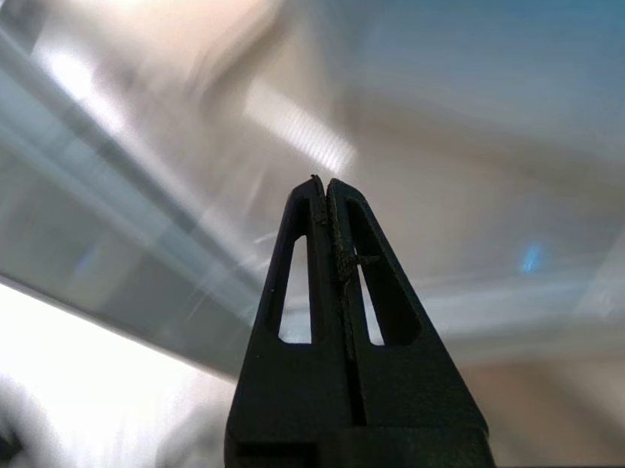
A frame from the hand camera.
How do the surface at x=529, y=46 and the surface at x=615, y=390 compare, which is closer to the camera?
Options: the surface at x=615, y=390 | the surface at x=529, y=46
the surface at x=615, y=390
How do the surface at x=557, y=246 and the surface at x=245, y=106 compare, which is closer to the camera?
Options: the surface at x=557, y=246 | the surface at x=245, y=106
the surface at x=557, y=246
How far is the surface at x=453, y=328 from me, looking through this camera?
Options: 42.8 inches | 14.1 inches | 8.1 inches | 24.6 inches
14.1 inches
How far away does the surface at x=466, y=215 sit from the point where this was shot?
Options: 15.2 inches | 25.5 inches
15.2 inches
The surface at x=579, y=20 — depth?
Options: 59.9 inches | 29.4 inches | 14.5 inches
14.5 inches
